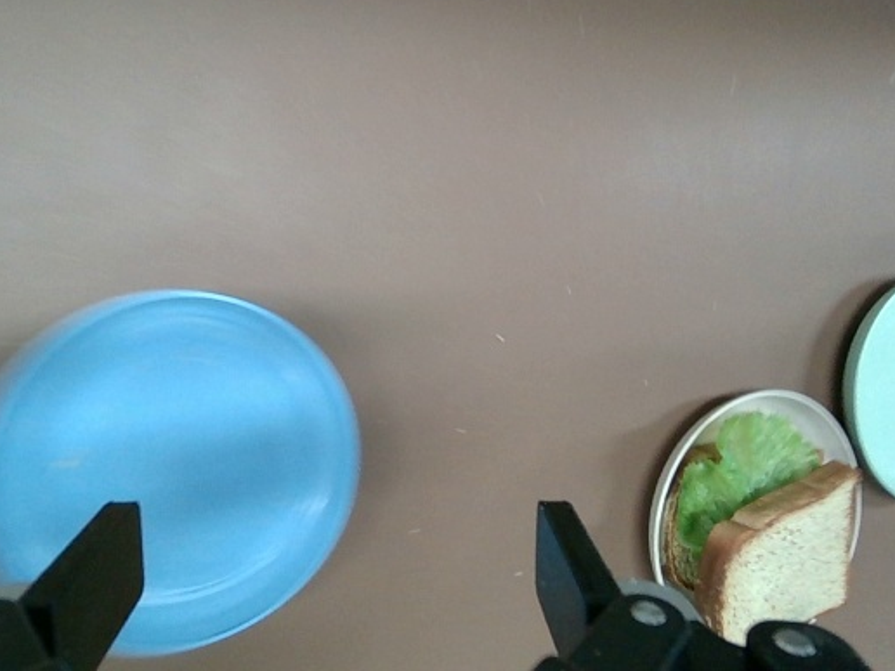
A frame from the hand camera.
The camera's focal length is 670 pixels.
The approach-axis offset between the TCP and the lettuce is 0.310m.
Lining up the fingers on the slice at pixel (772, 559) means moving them 0.261m to the right and 0.153m down.
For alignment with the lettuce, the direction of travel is right.
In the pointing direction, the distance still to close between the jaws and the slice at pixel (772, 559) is 0.254m.
